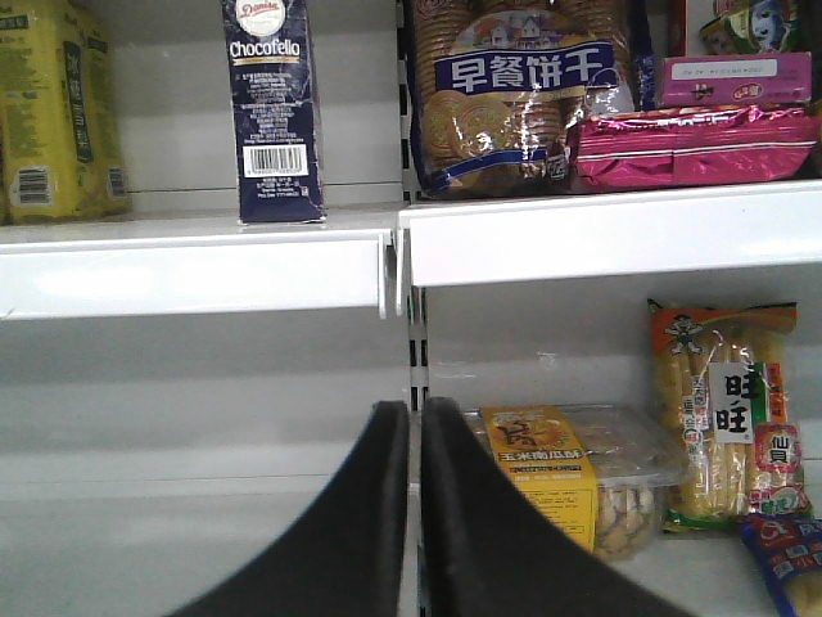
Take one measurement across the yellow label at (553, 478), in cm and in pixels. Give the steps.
True span ≈ 14.9 cm
Endpoints: (513, 407), (593, 549)
Apparent span = √((593 - 513)² + (549 - 407)²) = 163 px
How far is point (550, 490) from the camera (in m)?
0.481
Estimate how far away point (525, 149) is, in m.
0.491
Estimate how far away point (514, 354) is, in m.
0.636
